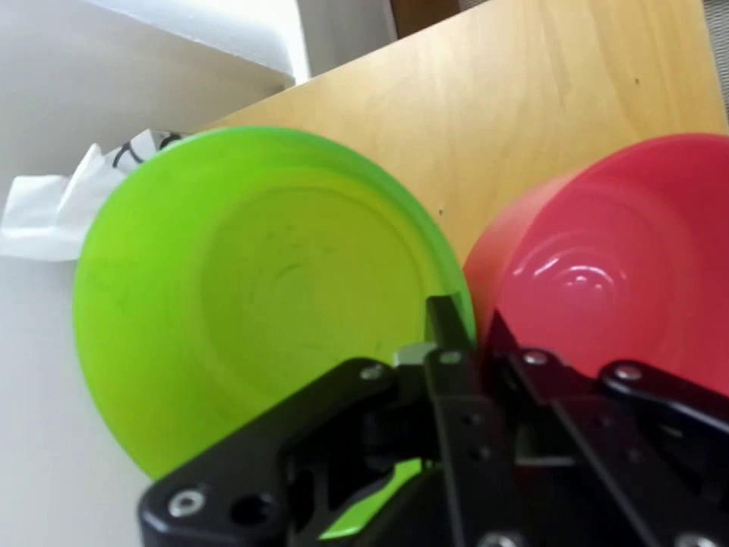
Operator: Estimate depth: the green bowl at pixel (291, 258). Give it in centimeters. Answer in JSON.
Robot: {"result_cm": 22.3}
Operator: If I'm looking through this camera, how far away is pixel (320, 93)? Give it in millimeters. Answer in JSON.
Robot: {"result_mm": 475}
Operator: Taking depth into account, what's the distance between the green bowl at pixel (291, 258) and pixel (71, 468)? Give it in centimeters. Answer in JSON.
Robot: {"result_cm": 39.4}
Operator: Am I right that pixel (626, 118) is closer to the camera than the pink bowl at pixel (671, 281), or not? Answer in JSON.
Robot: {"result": false}
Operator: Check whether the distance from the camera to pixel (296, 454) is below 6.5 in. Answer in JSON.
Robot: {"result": true}
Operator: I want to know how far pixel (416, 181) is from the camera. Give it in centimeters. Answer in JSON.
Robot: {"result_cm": 44.4}
